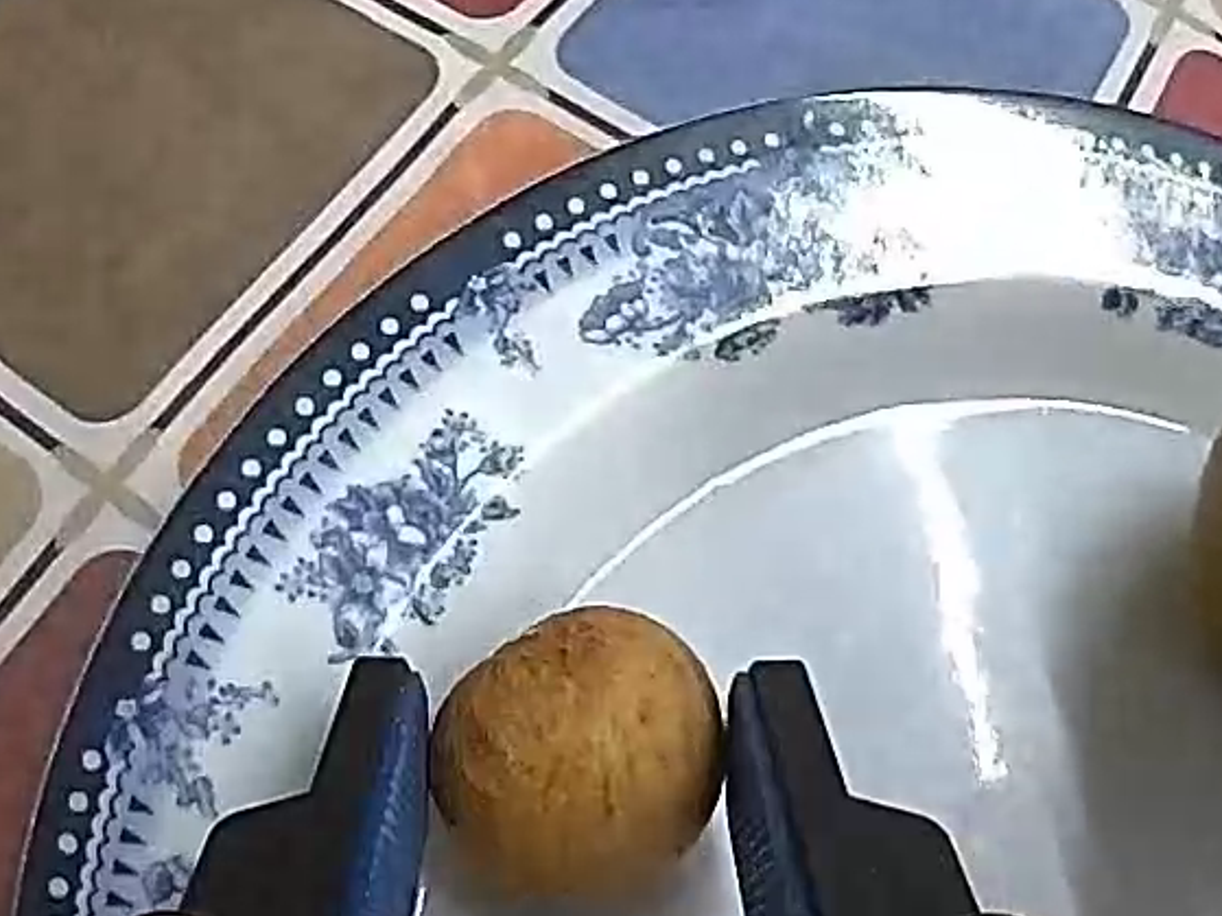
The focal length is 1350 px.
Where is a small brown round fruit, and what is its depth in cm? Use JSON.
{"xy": [584, 735], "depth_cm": 11.2}
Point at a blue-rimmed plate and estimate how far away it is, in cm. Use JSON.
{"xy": [875, 390], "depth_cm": 15.4}
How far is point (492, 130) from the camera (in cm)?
17.5
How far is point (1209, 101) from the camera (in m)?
0.189
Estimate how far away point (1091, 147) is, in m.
0.164
